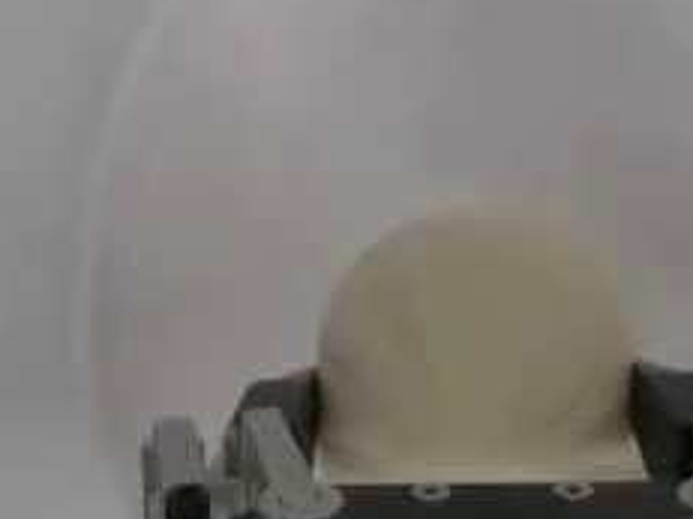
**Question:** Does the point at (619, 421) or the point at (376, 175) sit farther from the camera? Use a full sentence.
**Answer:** Comparing the point at (619, 421) with the point at (376, 175), the object at greater depth is the point at (376, 175).

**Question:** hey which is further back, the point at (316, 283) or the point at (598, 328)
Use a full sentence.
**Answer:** As for the point at (316, 283) and the point at (598, 328), the farther away is the point at (316, 283).

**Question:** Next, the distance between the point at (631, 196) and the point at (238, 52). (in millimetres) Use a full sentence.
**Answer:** The vector from the point at (631, 196) to the point at (238, 52) has a length of 116mm.

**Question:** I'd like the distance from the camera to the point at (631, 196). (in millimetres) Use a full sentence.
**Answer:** The camera is separated from the point at (631, 196) by 273mm.

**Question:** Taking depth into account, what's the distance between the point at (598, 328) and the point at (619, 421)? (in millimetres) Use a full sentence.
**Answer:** Between the point at (598, 328) and the point at (619, 421), the distance is 21mm.

